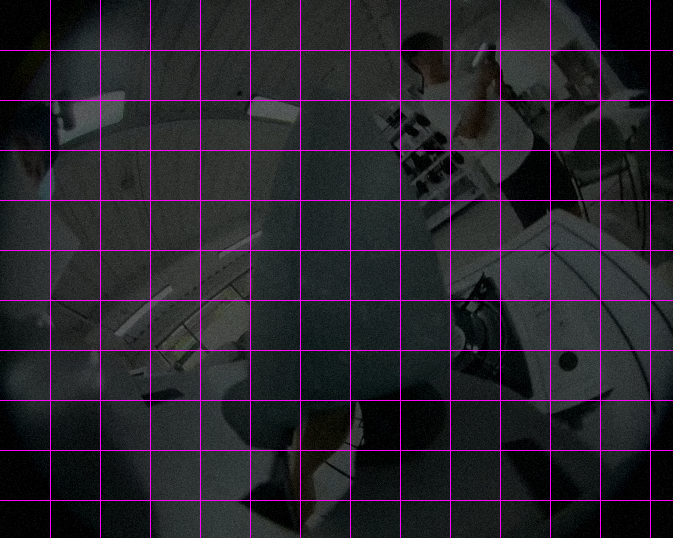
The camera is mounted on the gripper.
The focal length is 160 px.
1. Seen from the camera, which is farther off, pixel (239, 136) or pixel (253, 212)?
Pixel (253, 212)
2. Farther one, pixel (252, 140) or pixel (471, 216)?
Pixel (471, 216)
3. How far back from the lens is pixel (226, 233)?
Approximately 8.3 feet
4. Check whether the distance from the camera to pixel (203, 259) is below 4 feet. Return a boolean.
False
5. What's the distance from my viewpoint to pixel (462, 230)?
Approximately 7.0 feet
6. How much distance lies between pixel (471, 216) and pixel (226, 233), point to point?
Approximately 14.2 feet
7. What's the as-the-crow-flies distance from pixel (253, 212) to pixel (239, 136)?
Approximately 6.0 feet
